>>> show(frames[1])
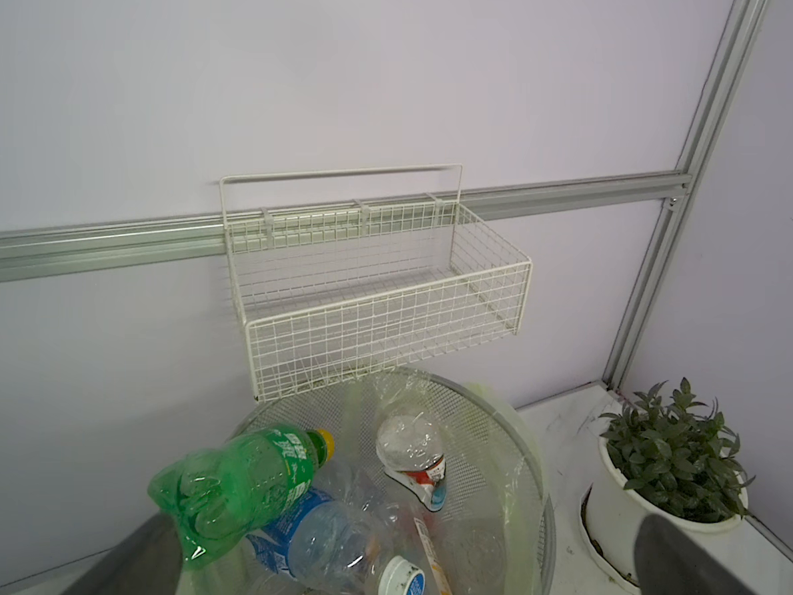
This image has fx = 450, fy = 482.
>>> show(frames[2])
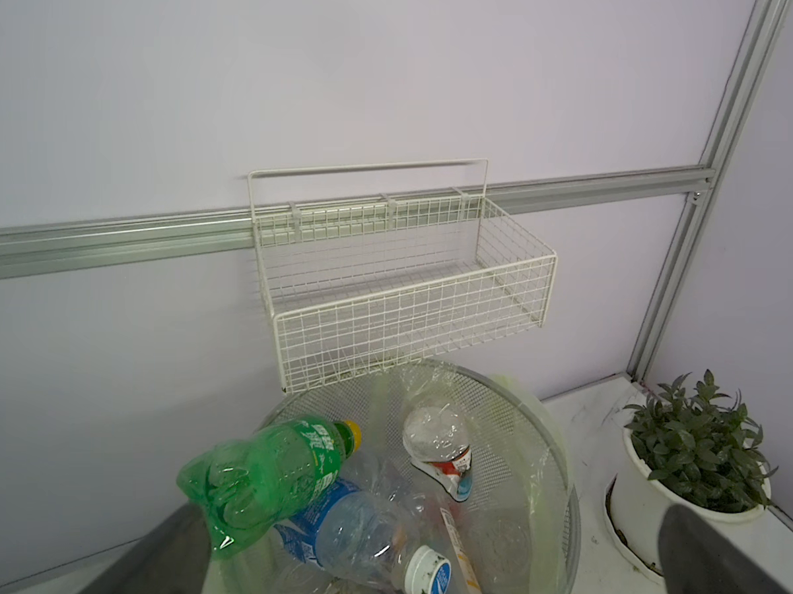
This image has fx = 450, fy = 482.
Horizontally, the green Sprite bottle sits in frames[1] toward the left.
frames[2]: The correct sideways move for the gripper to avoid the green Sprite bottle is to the right.
